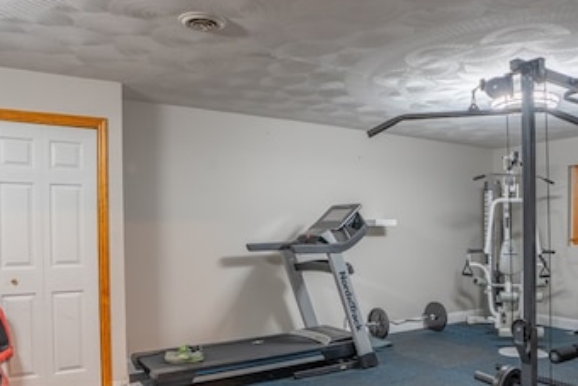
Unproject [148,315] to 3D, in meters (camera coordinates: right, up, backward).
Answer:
(-1.23, -1.10, -4.51)

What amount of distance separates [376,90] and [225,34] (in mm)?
1460

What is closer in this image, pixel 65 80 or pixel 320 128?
pixel 65 80

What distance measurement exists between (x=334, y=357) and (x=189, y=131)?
2.43 m

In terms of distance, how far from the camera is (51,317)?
12.4ft

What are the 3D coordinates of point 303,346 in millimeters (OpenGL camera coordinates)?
(136, -1365, -4355)

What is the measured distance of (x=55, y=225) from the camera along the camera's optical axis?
385 cm

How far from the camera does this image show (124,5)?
2.66 meters

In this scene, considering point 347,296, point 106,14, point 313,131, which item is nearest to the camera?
point 106,14

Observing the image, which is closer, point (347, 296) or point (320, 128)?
point (347, 296)

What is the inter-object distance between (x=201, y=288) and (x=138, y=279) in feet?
1.89

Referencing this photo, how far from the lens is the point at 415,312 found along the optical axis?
6021mm

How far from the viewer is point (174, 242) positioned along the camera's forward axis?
4.68 meters

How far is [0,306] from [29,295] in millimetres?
189

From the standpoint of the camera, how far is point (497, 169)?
6.67 metres

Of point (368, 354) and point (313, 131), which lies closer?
point (368, 354)

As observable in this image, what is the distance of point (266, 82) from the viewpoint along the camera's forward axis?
3918 millimetres

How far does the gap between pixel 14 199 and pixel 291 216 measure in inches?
97.5

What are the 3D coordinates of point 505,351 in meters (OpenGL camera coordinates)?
(2.14, -1.56, -4.65)

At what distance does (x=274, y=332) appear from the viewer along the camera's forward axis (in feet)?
16.6

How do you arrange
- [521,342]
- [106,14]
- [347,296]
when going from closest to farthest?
1. [521,342]
2. [106,14]
3. [347,296]

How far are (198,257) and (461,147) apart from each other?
3808mm

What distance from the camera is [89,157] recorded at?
13.1ft
